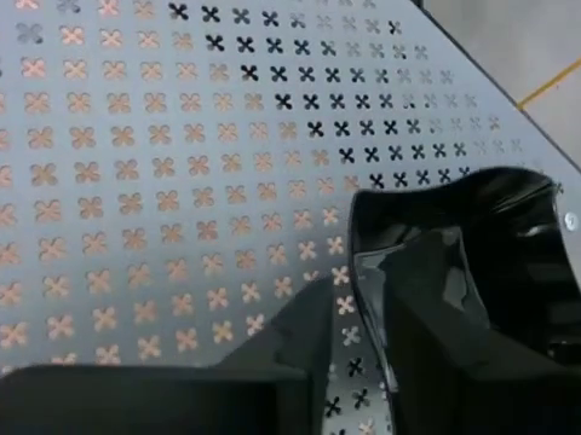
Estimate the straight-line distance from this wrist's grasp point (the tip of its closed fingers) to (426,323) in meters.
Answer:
0.037

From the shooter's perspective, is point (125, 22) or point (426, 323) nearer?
point (426, 323)

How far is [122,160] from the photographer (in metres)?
0.127

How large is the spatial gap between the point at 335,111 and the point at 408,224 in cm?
5.3

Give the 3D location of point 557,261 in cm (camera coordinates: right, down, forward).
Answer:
(10.3, 1.7, 14.3)

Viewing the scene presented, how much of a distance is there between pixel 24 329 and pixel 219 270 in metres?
0.055

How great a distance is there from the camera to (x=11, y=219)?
11.6 cm

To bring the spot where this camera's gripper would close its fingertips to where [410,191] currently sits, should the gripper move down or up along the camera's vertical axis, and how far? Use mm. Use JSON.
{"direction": "up", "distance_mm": 29}

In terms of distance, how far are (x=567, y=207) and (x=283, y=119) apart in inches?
5.84

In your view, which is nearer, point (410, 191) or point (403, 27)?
point (410, 191)

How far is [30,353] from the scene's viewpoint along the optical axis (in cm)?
11.2

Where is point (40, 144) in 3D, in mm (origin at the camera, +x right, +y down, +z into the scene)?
(-75, -22, 122)

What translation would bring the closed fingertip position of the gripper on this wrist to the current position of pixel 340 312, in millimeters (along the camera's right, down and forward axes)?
(1, 15, 33)

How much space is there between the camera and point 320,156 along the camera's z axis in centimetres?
15.0

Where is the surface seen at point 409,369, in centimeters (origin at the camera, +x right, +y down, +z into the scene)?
(2.5, 3.2, 8.0)

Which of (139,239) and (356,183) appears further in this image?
(356,183)

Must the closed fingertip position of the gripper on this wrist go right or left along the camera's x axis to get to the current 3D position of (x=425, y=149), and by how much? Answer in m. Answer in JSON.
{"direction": "right", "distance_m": 0.041}

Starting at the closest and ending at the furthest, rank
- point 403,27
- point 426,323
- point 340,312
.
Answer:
point 426,323, point 340,312, point 403,27

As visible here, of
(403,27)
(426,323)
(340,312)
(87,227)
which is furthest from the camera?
(403,27)

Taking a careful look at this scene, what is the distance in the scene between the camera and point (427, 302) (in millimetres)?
83

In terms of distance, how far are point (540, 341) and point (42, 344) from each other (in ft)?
0.537

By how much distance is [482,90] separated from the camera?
0.591 ft

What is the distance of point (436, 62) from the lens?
0.174 metres

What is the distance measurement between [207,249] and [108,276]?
3.0 cm

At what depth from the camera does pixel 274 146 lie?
0.475ft

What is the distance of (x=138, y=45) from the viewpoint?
136 millimetres
